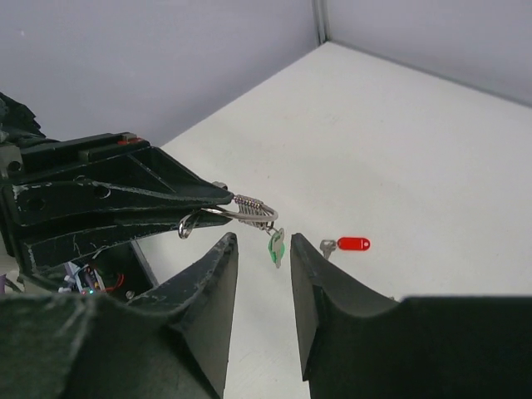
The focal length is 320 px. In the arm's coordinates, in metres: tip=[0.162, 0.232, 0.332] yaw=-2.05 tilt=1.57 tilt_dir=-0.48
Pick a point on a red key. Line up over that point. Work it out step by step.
Red key: pixel (346, 243)
Where the gripper would land: (331, 380)
Gap right in the picture: about 0.044 m
Gap up in the picture: about 0.186 m
Picture right, in the arm's axes = (cos(yaw), sin(yaw)) = (cos(-2.05), sin(-2.05)) = (-0.461, -0.887)
Picture up, in the arm's axes = (-sin(yaw), cos(yaw)) = (0.887, -0.461)
Move = gap right * picture right + gap up * picture up = 0.044 * (-0.461, -0.887) + 0.186 * (0.887, -0.461) = (0.145, -0.125) m
New position = tip + move = (0.162, 0.232) + (0.145, -0.125) = (0.307, 0.107) m
Length of the move = sqrt(0.145^2 + (-0.125)^2) = 0.191 m
Lined up before the move (within 0.02 m)? 0.191 >= 0.02, so no
